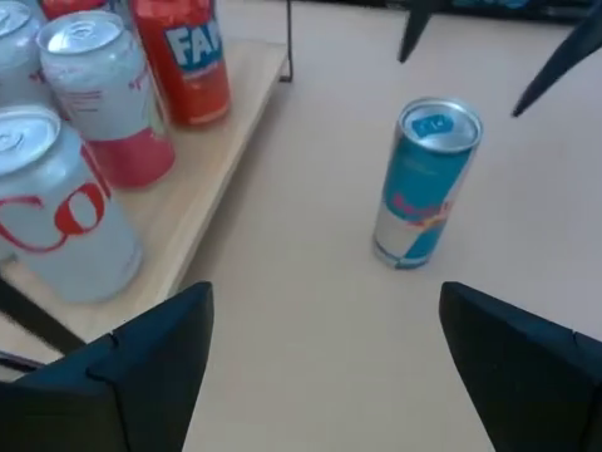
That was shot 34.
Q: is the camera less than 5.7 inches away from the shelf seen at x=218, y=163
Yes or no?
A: no
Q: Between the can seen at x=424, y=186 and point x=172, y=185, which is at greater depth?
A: point x=172, y=185
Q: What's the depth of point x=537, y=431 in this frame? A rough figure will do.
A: 3 inches
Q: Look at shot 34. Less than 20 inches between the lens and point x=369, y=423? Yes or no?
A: yes
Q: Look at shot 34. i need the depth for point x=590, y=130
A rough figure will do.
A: 18 inches
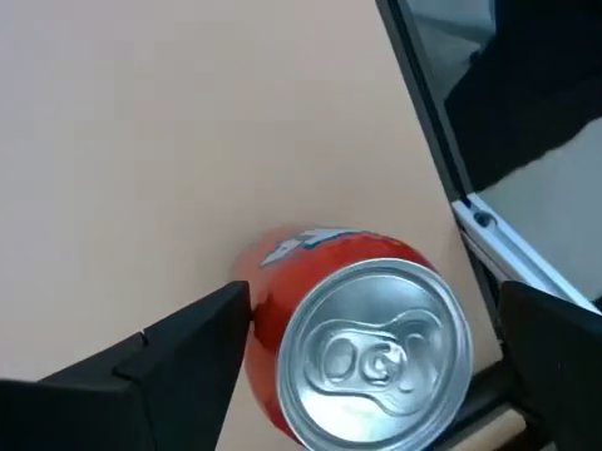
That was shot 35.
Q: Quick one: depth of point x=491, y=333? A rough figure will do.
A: 10 inches
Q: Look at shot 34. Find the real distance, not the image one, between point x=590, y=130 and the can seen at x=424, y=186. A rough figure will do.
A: 13 inches
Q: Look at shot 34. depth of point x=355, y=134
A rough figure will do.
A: 18 inches
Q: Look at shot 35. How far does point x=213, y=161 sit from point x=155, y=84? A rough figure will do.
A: 2 inches
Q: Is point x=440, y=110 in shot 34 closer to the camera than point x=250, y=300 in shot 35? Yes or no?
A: no
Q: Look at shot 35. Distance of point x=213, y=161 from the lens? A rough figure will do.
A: 9 inches
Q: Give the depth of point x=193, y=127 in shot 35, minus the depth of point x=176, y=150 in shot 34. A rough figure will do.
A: -6 inches
